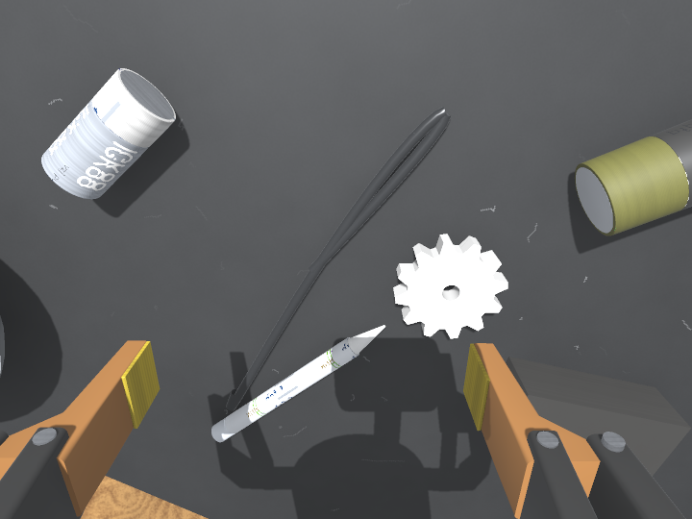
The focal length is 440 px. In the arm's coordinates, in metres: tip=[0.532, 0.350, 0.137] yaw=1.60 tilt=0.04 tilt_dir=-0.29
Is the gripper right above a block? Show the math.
Block: at (603, 408)
Spot straight below the gripper: (324, 260)
Error right in the image ~ 0.141 m
Error up in the image ~ -0.069 m
Image right, in the arm's axes = (cos(yaw), sin(yaw)) = (cos(1.60), sin(1.60)) = (-0.029, 1.000)
Image up, in the arm's axes = (-sin(yaw), cos(yaw)) = (-1.000, -0.029)
Move = error right * image right + error up * image up = 0.141 * (-0.029, 1.000) + (-0.069) * (-1.000, -0.029) = (0.065, 0.143) m
Goal = tip + move = (0.532, 0.350) + (0.065, 0.143) = (0.597, 0.493) m
Length of the move = sqrt(0.065**2 + 0.143**2) = 0.157 m
Lined up (within 0.02 m)? 0.157 >= 0.02, so no
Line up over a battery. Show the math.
Battery: at (108, 135)
Spot straight below the gripper: (324, 260)
Error right in the image ~ -0.080 m
Error up in the image ~ 0.062 m
Image right, in the arm's axes = (cos(yaw), sin(yaw)) = (cos(1.60), sin(1.60)) = (-0.029, 1.000)
Image up, in the arm's axes = (-sin(yaw), cos(yaw)) = (-1.000, -0.029)
Move = error right * image right + error up * image up = -0.080 * (-0.029, 1.000) + 0.062 * (-1.000, -0.029) = (-0.060, -0.082) m
Goal = tip + move = (0.532, 0.350) + (-0.060, -0.082) = (0.472, 0.268) m
Length of the move = sqrt((-0.060)**2 + (-0.082)**2) = 0.102 m
Lined up before the move (within 0.02 m)? 0.102 >= 0.02, so no
